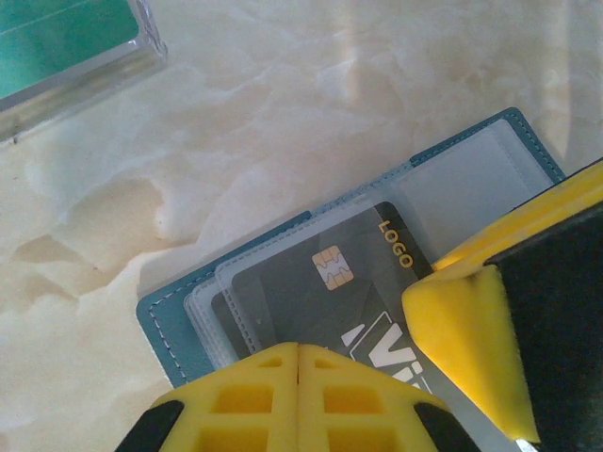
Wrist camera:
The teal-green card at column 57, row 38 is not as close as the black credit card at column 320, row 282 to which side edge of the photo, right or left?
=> right
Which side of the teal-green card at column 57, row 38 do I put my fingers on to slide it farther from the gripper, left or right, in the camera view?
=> right
